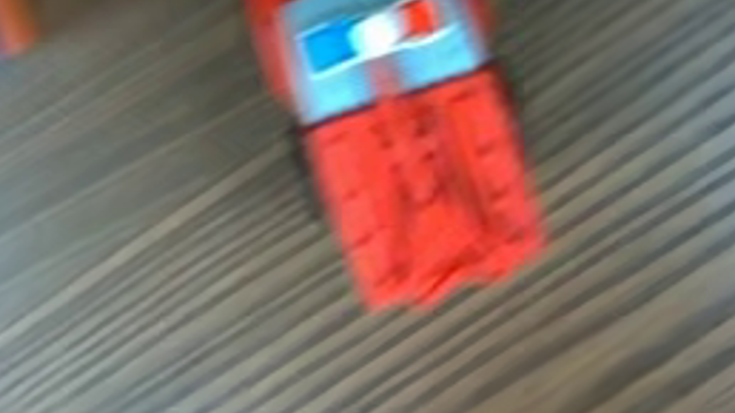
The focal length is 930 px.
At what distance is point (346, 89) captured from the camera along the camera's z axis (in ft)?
0.673

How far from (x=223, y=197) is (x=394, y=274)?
0.086 m

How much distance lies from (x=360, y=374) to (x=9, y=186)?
12.4 centimetres

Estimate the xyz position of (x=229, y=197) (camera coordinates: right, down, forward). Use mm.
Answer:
(-42, -3, 283)

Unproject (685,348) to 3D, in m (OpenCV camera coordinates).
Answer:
(0.099, 0.044, 0.301)

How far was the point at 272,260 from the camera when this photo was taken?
0.948 ft

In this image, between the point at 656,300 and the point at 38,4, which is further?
the point at 656,300

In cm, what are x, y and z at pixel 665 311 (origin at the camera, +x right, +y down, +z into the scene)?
(9.3, 3.2, 29.7)

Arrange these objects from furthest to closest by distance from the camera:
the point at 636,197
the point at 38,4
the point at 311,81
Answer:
the point at 636,197 > the point at 38,4 > the point at 311,81

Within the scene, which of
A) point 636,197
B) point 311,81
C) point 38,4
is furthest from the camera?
point 636,197

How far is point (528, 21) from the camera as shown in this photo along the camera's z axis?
0.271 metres

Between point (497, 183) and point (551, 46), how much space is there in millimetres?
80

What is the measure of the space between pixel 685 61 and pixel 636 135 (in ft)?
0.086

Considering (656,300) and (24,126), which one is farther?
(656,300)

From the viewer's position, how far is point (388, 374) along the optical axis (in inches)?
11.82

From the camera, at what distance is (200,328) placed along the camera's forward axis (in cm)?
29.4

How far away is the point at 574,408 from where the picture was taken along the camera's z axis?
12.01 inches

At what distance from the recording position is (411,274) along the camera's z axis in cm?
21.5

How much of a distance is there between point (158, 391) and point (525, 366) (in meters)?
0.116

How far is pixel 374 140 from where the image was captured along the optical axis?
0.207 m

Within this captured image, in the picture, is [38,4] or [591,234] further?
[591,234]

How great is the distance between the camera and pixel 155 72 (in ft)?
0.893

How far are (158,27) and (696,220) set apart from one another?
17.4 cm
